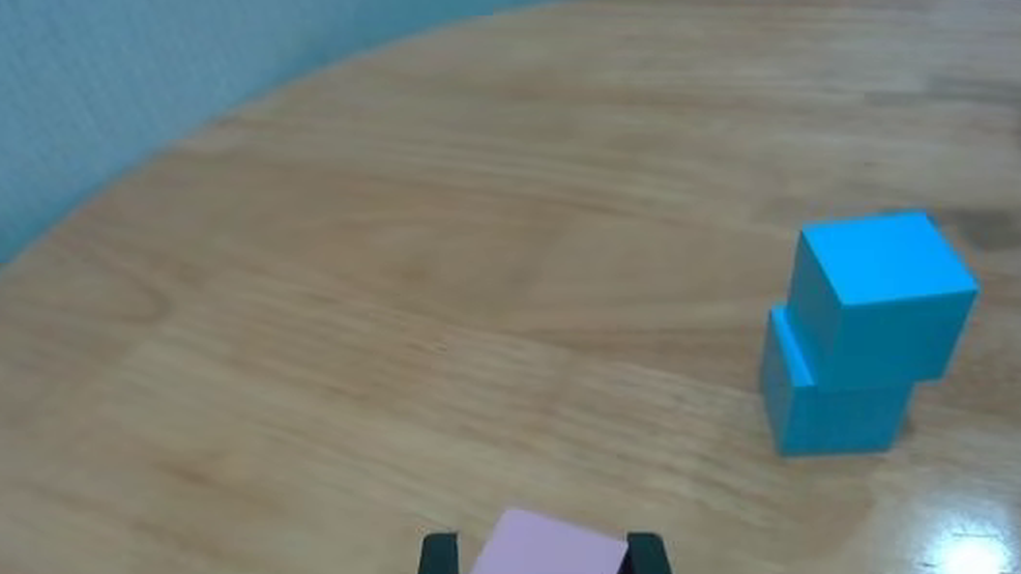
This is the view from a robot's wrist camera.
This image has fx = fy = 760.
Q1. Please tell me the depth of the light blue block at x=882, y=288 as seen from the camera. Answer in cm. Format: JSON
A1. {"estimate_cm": 16.9}

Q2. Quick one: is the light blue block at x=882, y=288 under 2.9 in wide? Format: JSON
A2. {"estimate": true}

